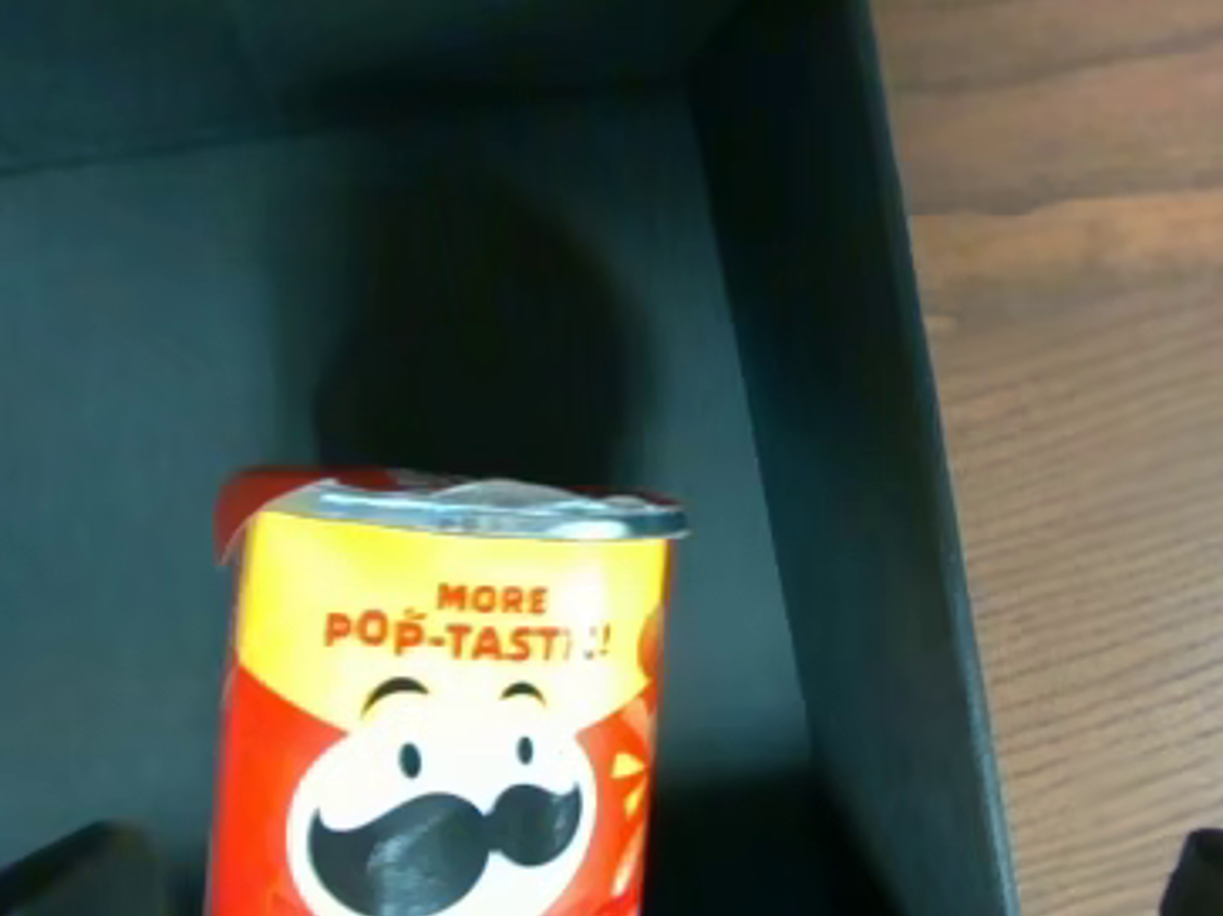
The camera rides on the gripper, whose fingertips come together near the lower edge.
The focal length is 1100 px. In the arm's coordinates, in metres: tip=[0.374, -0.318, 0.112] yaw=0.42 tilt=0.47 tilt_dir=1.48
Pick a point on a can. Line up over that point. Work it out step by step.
Can: at (355, 907)
Spot straight below the gripper: (494, 645)
Offset right in the picture ≈ -0.024 m
Offset up in the picture ≈ -0.013 m
Picture right, in the arm's axes = (cos(yaw), sin(yaw)) = (cos(0.42), sin(0.42)) = (0.913, 0.408)
Picture up, in the arm's axes = (-sin(yaw), cos(yaw)) = (-0.408, 0.913)
Move = offset right × picture right + offset up × picture up = -0.024 × (0.913, 0.408) + (-0.013) × (-0.408, 0.913) = (-0.017, -0.022) m
Goal = tip + move = (0.374, -0.318) + (-0.017, -0.022) = (0.357, -0.340) m
Length of the move = √((-0.017)² + (-0.022)²) = 0.028 m
Lined up already (within 0.02 m)? 0.028 ≥ 0.02, so no
